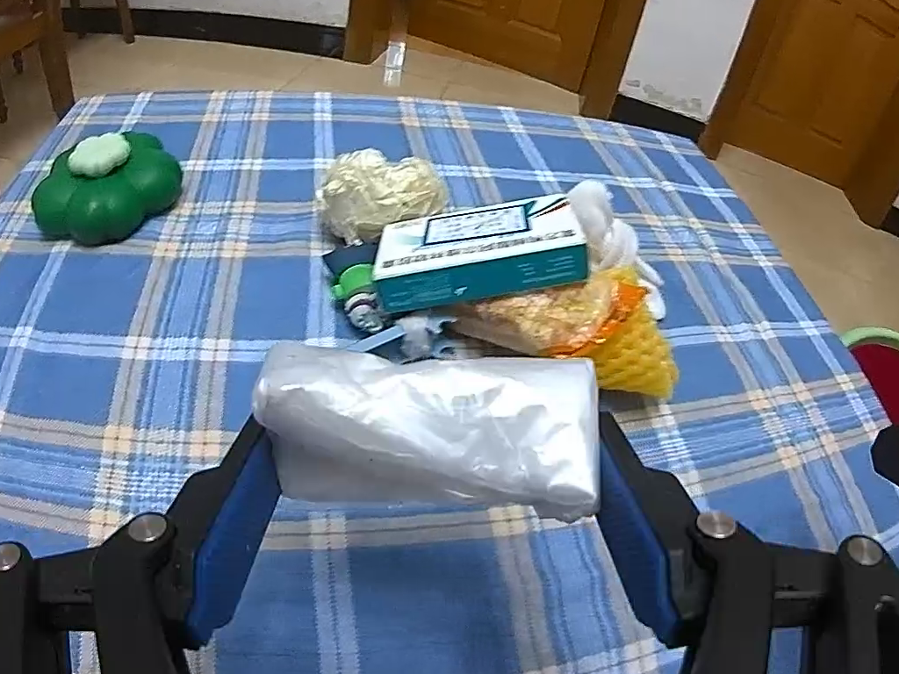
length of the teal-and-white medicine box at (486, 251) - 8.8 cm
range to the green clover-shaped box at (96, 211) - 24.7 cm
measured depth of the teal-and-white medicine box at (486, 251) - 22.1 cm
